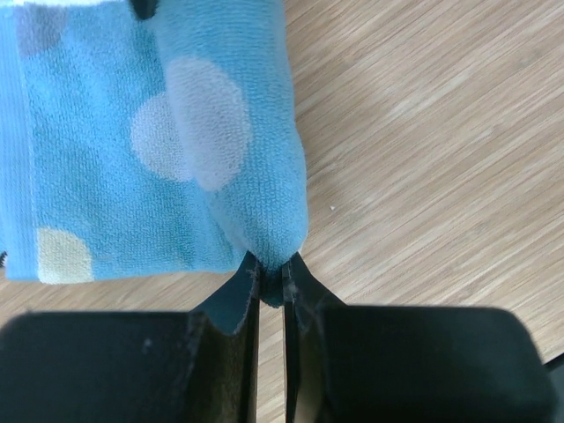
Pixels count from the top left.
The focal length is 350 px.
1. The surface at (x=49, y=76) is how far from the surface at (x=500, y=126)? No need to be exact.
Between the surface at (x=500, y=126) and the surface at (x=49, y=76), the distance is 224 millimeters.
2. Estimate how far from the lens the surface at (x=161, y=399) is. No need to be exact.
Along the camera's viewing axis, the surface at (x=161, y=399) is 29 millimeters out.
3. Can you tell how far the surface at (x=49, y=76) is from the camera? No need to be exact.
From where the picture was taken, the surface at (x=49, y=76) is about 159 millimeters away.
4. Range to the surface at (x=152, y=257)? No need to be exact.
The surface at (x=152, y=257) sits 170 millimeters from the camera.
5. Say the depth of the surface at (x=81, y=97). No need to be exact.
The surface at (x=81, y=97) has a depth from the camera of 161 millimeters.
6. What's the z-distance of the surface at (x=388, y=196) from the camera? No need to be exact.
Looking through the camera, the surface at (x=388, y=196) is about 185 millimeters away.
